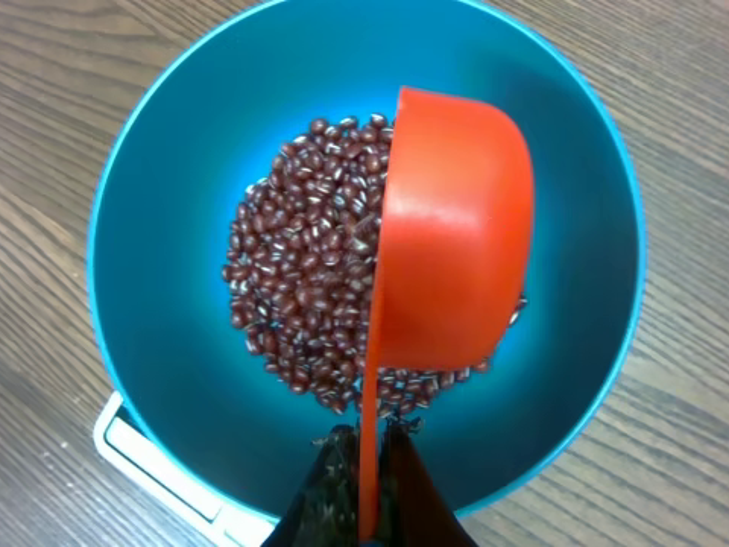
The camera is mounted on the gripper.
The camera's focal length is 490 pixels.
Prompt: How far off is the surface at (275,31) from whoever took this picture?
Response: The camera is 6.5in from the surface at (275,31).

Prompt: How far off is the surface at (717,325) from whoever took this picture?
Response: The camera is 8.8in from the surface at (717,325).

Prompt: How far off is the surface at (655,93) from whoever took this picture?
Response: The camera is 9.6in from the surface at (655,93).

